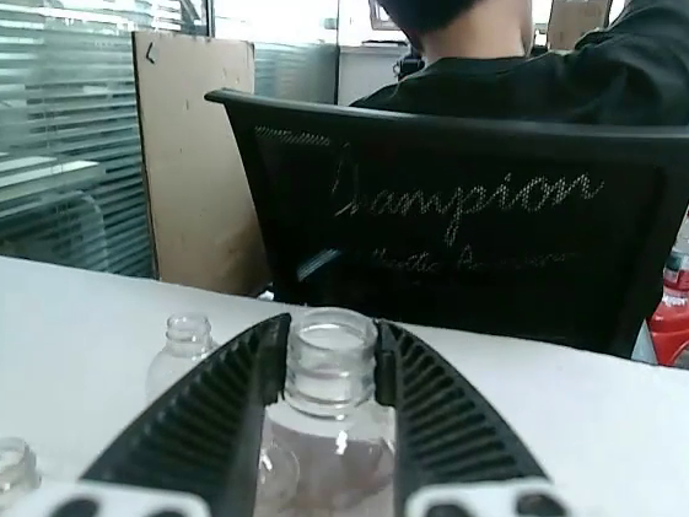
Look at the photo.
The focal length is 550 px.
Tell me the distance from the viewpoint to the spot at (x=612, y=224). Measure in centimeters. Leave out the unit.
50.1
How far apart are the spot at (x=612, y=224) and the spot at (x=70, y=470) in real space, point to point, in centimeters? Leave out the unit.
46.3
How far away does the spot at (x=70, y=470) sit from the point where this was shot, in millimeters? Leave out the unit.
315
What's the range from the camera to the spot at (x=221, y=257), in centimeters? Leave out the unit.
140.0
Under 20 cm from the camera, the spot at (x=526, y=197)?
No
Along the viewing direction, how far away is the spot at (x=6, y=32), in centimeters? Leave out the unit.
92.7
